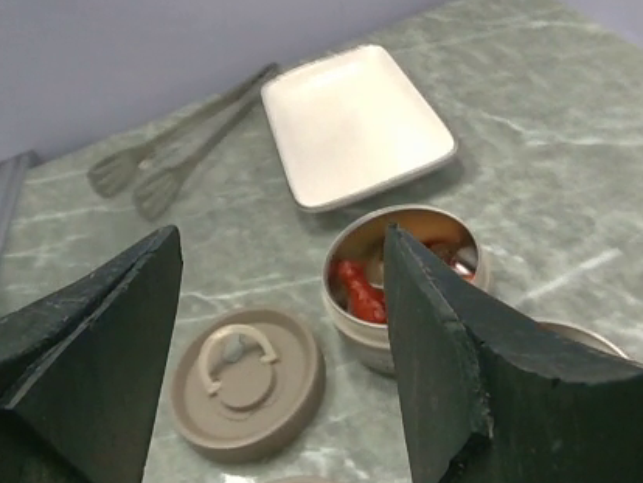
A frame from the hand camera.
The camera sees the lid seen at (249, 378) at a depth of 16.8in.
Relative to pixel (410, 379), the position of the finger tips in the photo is higher.
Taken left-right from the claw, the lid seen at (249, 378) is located 1.2in left.
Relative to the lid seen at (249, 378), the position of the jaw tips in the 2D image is higher.
